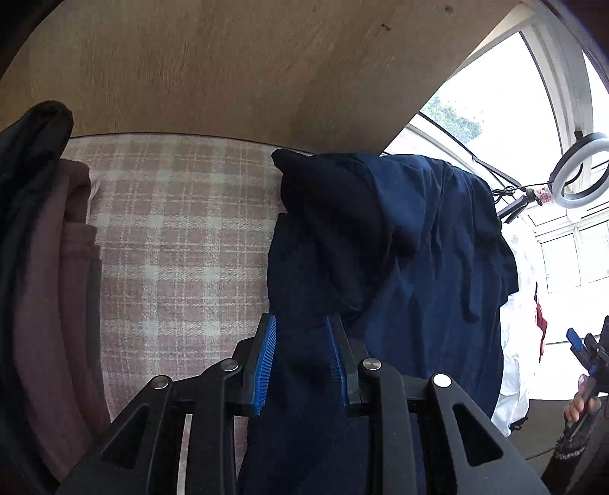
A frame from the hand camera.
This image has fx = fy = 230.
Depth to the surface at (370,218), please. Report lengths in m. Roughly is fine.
Looks like 0.17 meters.

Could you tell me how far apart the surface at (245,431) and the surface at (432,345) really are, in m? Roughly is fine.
Estimated: 0.18 meters.

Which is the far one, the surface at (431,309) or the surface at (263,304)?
Farther: the surface at (431,309)

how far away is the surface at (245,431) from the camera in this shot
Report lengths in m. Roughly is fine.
Estimated at 0.13 meters.

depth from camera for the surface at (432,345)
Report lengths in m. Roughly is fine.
Looks like 0.19 meters.

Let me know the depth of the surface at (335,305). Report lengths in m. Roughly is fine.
0.17 meters from the camera.

